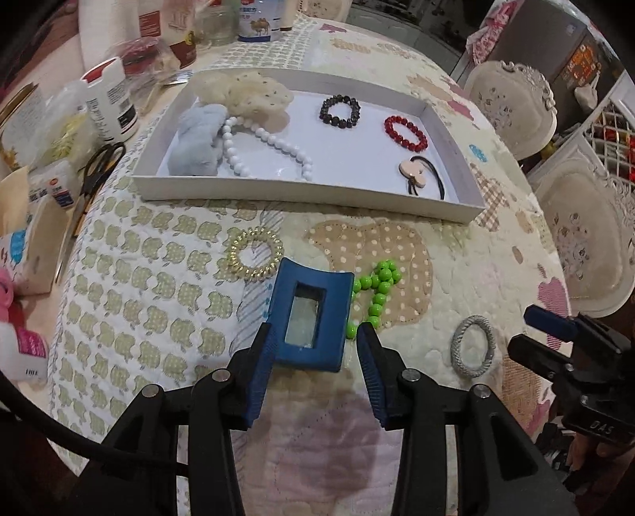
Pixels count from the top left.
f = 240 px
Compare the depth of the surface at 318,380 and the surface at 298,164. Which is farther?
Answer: The surface at 298,164.
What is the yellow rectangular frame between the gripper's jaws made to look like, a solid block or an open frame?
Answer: It's blue, not yellow; an open frame
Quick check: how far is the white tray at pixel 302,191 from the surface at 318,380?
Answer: 14cm.
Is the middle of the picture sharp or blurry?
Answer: Fairly sharp
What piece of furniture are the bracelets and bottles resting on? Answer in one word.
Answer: Table
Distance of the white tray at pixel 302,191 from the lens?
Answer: 18cm.
